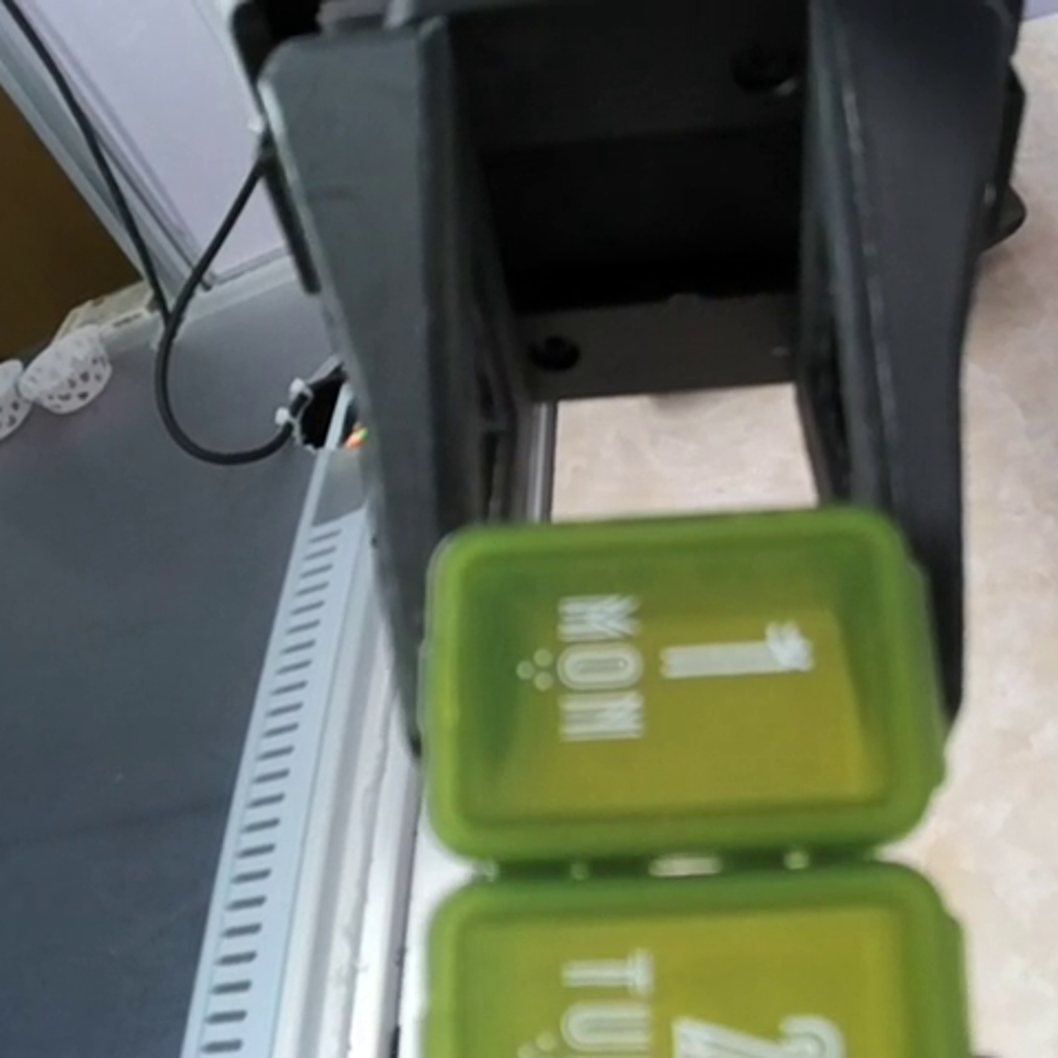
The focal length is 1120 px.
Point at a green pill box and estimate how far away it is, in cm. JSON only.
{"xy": [834, 959], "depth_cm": 7.3}
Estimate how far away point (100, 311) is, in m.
0.80
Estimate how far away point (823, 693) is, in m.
0.08
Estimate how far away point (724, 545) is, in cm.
8.7
